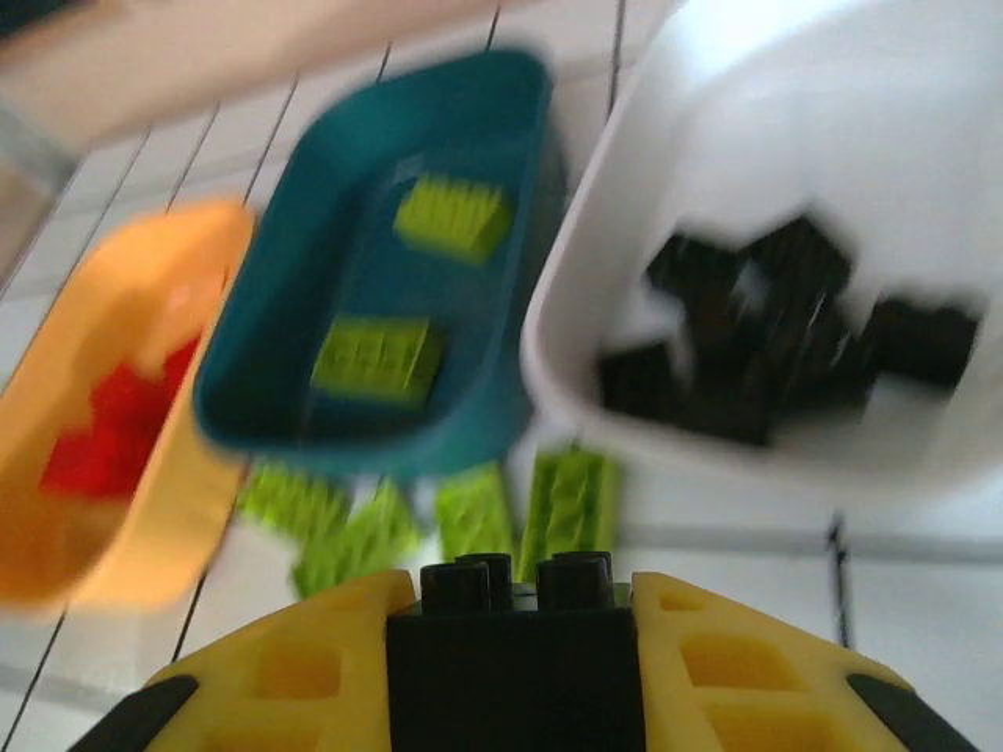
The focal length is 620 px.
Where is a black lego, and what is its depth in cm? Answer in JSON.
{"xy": [513, 682], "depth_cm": 6.4}
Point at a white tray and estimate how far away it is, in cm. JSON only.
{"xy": [753, 157], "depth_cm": 30.7}
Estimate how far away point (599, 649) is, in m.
0.065
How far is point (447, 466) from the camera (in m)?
0.254
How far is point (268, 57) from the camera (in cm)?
55.0
